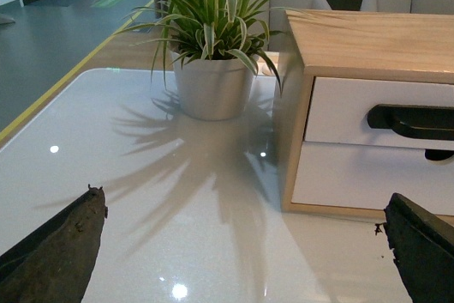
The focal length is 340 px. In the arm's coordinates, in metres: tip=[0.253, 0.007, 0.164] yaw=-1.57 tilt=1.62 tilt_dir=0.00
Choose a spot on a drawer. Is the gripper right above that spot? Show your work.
Drawer: at (340, 112)
Going straight down, the gripper lands: below the image
Offset right in the image ≈ 0.132 m
Offset up in the image ≈ 0.249 m
Image right, in the arm's axes = (cos(yaw), sin(yaw)) = (cos(-1.57), sin(-1.57)) = (0.001, -1.000)
Image up, in the arm's axes = (-sin(yaw), cos(yaw)) = (1.000, 0.001)
Move = offset right · image right + offset up · image up = 0.132 · (0.001, -1.000) + 0.249 · (1.000, 0.001) = (0.249, -0.132) m
New position = tip + move = (0.253, 0.007) + (0.249, -0.132) = (0.502, -0.125) m
Distance to move = √(0.249² + (-0.132)²) = 0.282 m
Lined up (within 0.02 m)? 0.282 ≥ 0.02, so no
